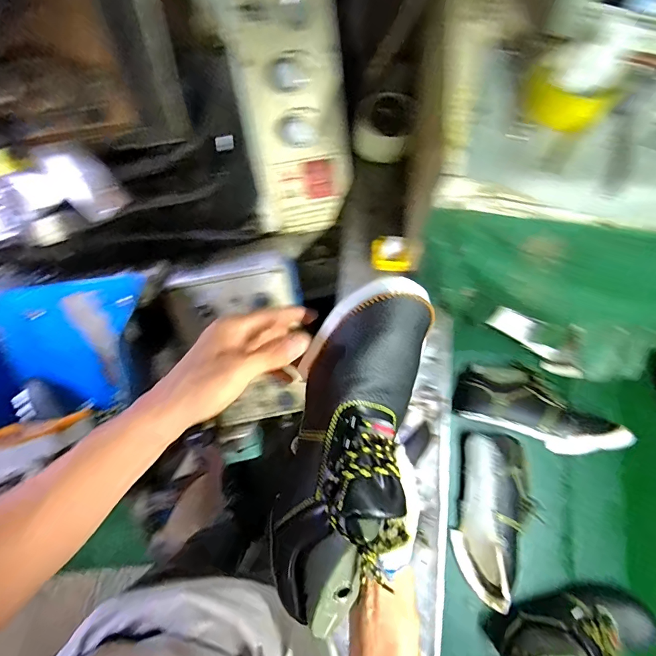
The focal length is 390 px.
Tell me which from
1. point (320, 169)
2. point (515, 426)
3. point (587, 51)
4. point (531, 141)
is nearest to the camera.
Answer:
point (587, 51)

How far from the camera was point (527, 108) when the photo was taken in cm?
49.5

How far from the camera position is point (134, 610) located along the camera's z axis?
0.444 m

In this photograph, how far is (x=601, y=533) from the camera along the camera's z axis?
743mm

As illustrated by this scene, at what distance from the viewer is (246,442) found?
866 millimetres

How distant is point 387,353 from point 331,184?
2.142 feet

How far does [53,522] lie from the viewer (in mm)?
310

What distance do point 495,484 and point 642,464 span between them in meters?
0.545

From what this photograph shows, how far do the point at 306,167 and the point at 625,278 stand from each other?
25.19 inches

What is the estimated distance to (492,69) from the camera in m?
0.530

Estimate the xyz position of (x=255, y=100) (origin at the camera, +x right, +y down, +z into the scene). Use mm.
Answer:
(-144, -451, 778)

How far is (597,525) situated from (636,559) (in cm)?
30.5

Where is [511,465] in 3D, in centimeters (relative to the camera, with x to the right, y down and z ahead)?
(33.3, 24.9, 71.3)

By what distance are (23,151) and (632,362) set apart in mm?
978

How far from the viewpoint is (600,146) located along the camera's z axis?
0.484 meters

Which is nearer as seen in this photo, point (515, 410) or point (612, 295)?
point (612, 295)

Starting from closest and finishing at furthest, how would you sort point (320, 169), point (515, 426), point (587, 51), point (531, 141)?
point (587, 51), point (531, 141), point (515, 426), point (320, 169)

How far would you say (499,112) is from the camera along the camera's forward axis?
50.4cm

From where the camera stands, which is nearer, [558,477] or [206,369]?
[206,369]

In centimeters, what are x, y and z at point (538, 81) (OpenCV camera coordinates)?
(25.5, -29.8, 47.6)

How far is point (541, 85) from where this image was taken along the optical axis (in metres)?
0.474

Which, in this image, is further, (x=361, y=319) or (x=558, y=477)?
(x=558, y=477)

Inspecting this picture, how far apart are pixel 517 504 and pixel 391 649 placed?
0.475 metres
